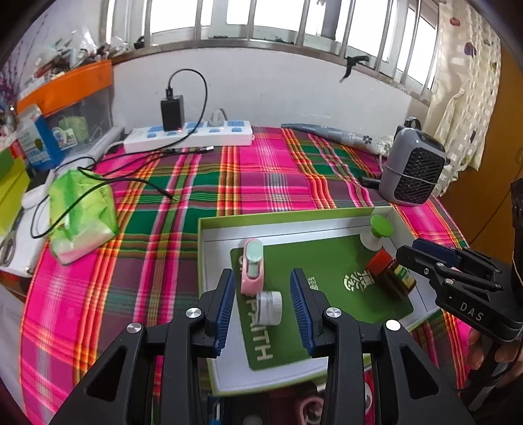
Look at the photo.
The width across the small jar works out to nineteen millimetres.
